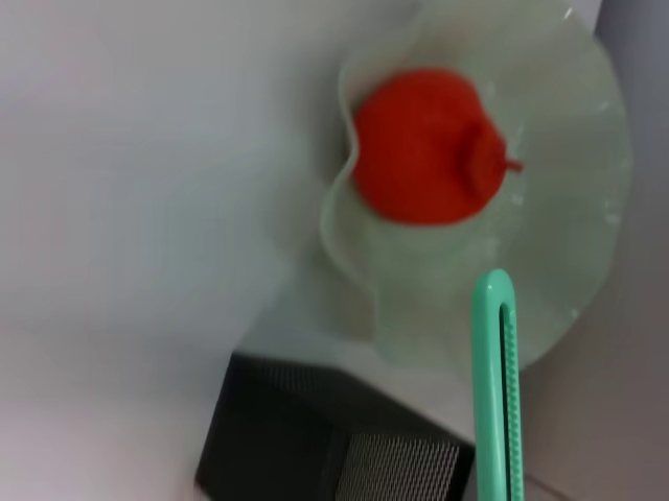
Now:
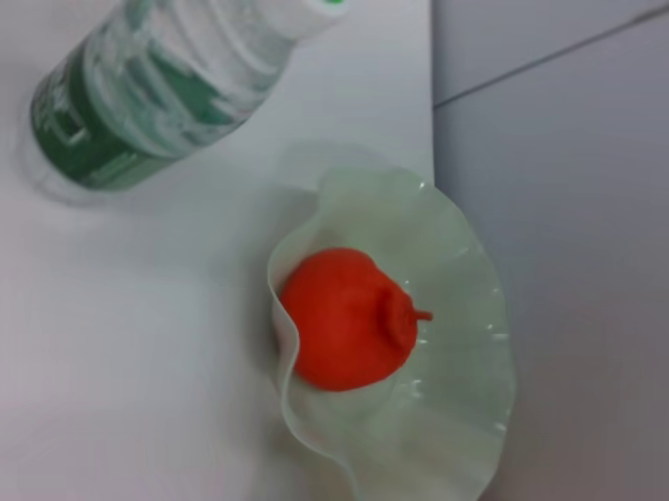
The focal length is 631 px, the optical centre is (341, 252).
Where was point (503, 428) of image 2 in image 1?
[575, 314]
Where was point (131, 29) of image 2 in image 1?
out of view
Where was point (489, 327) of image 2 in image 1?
[605, 205]
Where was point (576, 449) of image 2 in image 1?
[654, 360]
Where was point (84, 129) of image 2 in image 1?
out of view
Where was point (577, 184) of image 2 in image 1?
out of view
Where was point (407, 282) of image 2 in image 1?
[521, 128]
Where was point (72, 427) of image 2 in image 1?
[111, 179]
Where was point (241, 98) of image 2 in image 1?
out of view
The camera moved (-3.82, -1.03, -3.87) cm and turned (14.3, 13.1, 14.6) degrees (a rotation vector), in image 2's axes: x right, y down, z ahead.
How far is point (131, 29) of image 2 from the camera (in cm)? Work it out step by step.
Same point in image 1: out of view, so can't triangulate
Estimated depth ≈ 21.5 cm
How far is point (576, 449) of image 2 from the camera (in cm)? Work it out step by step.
Same point in image 1: (654, 360)
Lens distortion: small
With the camera's turn undone = (654, 360) rotated by (-14.3, -13.1, -14.6) degrees = (539, 449)
Shift in x = 539 - 576 = -37 px
Pixels from centre = 539 - 341 = 198 px
Depth = (focal length × move right - pixels from centre × move ahead) / shift = (631 × (-3.82) - 198 × (-3.87)) / (-37) = (-2410.42 - (-766.26)) / (-37) = -1644.16 / (-37) = 44.4 cm
